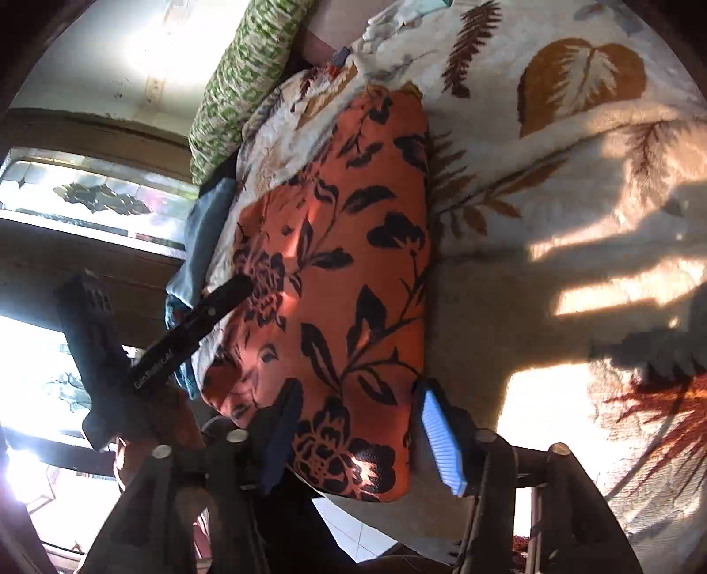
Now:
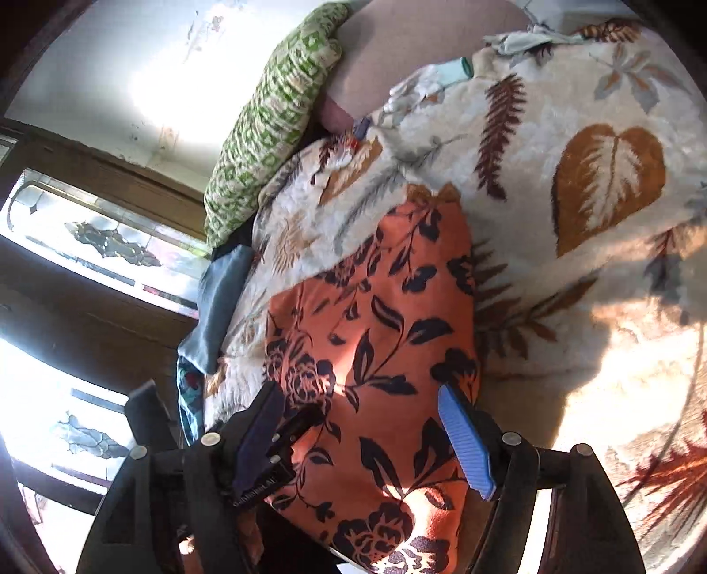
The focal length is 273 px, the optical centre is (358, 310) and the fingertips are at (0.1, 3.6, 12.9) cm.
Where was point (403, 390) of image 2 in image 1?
[340, 263]
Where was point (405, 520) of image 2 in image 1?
[346, 418]
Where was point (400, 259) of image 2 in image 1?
[349, 143]
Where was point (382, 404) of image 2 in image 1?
[321, 283]
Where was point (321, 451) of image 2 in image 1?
[270, 347]
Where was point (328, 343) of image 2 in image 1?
[280, 235]
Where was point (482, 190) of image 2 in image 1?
[447, 91]
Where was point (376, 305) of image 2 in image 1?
[318, 187]
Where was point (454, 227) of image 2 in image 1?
[406, 112]
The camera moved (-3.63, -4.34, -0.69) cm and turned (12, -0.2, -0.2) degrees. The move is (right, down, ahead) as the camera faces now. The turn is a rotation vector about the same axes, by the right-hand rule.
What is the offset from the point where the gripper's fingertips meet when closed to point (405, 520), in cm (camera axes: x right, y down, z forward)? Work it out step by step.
Same point in image 1: (346, 418)
Lens distortion: too large to triangulate
Depth ≈ 12.7 cm
Right of the camera ≈ 2.9 cm
Down from the camera ≈ 12.8 cm
Offset = (right, down, depth) - fingertips = (2.9, 12.8, 12.7) - (0.1, 3.6, 12.9) = (2.8, 9.2, -0.2) cm
Between the fingers? no
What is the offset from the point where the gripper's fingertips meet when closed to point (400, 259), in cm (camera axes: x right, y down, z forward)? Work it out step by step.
Same point in image 1: (349, 143)
Lens distortion: large, but it has little effect on this depth
Corrected for the turn = (349, 143) rotated by (-12, 0.2, 0.2) degrees = (351, 214)
Disparity in x = 351 - 400 = -49 px
Pixels from centre = 351 - 358 = -7 px
Depth = (focal length × move right - pixels from centre × move ahead) / disparity = (273 × (-3.63) - (-7) × (-0.69)) / (-49) = (-990.99 - 4.83) / (-49) = -995.82 / (-49) = 20.3 cm
Right of the camera = (x - centre x) × depth / focal length = (400 - 358) × 20.3 / 273 = 3.1 cm
Down from the camera = (y - centre y) × depth / focal length = (259 - 310) × 20.3 / 273 = -3.8 cm
Offset = (right, down, depth) - fingertips = (3.1, -3.8, 20.3) - (0.1, 3.6, 12.9) = (3.0, -7.4, 7.4) cm
Between the fingers? no
